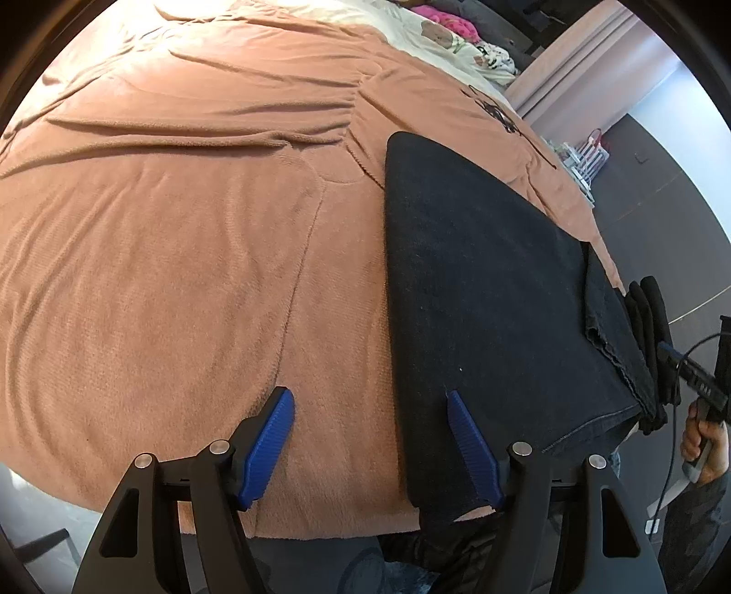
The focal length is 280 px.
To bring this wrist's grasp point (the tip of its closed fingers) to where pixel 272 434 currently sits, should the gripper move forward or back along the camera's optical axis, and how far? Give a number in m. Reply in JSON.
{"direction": "back", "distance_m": 0.042}

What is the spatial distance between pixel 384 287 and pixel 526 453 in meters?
0.12

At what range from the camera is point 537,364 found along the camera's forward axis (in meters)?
0.17

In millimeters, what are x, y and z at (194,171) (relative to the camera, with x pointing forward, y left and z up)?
(141, 112, 94)

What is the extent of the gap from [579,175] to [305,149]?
1.77 m

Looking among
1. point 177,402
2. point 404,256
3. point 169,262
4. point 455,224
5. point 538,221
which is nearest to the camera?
point 177,402

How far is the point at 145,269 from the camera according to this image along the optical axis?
4.19 inches

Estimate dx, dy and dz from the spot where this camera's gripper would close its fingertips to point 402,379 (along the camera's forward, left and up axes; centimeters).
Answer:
(0.4, -1.8, 0.4)

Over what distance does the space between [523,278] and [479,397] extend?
5.04 inches

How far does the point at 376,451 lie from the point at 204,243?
0.14 metres

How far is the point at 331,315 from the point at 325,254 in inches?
1.51

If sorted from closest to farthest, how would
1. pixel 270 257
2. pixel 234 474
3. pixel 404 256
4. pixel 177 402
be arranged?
pixel 234 474 → pixel 177 402 → pixel 270 257 → pixel 404 256

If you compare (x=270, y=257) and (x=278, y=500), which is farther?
(x=270, y=257)

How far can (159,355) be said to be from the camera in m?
0.10

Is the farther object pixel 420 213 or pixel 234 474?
pixel 420 213

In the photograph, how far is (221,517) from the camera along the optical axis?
4.5 cm

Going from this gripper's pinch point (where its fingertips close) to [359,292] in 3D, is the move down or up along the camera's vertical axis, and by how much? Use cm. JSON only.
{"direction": "up", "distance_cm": 4.8}

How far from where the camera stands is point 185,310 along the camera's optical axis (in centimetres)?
11.0

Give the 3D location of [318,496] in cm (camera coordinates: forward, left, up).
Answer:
(10.4, 2.1, -7.9)

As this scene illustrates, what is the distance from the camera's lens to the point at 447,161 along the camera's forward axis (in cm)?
23.9

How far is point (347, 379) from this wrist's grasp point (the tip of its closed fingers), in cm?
1.0

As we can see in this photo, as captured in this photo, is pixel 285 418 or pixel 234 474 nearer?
pixel 234 474

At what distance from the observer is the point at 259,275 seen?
0.442 ft

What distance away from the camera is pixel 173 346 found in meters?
0.10

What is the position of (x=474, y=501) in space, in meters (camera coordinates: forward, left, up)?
(0.114, -0.055, -0.095)

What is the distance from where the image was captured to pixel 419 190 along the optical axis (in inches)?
7.86

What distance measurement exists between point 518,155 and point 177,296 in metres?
0.63
